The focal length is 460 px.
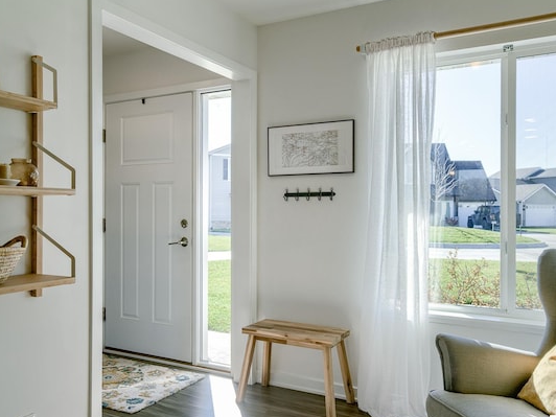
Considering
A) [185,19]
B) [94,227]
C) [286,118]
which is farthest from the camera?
[286,118]

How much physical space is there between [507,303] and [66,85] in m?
2.59

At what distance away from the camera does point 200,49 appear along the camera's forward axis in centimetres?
281

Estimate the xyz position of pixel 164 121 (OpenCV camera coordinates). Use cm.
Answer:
(-92, -70, 379)

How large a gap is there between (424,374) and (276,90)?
2095mm

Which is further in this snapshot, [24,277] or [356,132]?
[356,132]

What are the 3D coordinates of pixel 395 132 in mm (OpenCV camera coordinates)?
(699, -453, 2745)

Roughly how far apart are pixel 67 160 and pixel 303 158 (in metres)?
1.56

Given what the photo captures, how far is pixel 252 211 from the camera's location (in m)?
3.32

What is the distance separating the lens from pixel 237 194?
3365mm

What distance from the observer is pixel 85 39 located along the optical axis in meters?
2.13

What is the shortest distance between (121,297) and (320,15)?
273 centimetres

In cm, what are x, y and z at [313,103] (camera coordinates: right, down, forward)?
(24, -71, 315)

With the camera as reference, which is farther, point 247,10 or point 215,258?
point 215,258

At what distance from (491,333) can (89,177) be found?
2.32 m

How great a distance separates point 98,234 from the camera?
2189 millimetres

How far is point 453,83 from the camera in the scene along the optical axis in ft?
9.36

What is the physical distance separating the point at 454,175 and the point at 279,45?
150cm

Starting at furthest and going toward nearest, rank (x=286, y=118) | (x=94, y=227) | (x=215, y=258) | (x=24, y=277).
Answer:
(x=215, y=258), (x=286, y=118), (x=94, y=227), (x=24, y=277)

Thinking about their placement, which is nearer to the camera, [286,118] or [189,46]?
[189,46]

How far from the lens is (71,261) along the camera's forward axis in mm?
1959

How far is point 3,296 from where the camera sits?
5.89 ft

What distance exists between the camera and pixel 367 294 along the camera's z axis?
9.22 feet
